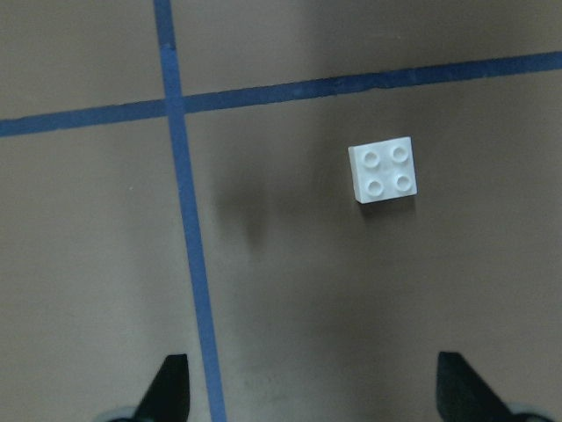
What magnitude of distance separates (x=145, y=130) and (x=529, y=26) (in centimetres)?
23.5

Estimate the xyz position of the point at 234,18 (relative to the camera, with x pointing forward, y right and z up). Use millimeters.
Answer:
(235, -28, 112)

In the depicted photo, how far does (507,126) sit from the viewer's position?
9.64 inches

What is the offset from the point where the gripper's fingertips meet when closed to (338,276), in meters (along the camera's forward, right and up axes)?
(0.096, 0.022, 0.017)

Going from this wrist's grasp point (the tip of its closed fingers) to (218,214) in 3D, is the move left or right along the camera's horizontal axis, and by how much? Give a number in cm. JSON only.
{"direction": "left", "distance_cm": 5.2}

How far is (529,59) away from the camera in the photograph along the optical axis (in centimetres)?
24.0

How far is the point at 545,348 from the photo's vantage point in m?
0.263

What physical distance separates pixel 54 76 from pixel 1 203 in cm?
8.5

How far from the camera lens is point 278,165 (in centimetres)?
24.7

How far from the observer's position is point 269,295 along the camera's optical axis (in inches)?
10.14

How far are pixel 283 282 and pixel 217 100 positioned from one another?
11.8cm

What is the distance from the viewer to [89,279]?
25.6 centimetres

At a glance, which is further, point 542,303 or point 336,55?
point 542,303

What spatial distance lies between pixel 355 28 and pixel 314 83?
0.128ft

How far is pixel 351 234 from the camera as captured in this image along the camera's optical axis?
25.3 cm

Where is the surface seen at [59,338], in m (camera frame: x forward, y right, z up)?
(0.260, -0.144, -0.081)

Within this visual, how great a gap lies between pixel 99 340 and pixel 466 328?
0.235m

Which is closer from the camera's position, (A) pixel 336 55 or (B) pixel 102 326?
(A) pixel 336 55

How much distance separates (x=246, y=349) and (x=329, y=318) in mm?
57

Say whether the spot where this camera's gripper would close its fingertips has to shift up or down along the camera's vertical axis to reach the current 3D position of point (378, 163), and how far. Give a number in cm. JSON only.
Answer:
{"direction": "up", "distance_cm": 8.5}

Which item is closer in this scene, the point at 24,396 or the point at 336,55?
the point at 336,55

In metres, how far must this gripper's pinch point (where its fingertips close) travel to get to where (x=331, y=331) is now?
0.104

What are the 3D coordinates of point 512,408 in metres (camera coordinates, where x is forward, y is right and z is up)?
(0.268, 0.151, -0.129)

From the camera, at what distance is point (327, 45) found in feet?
0.780

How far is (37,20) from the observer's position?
0.234 metres
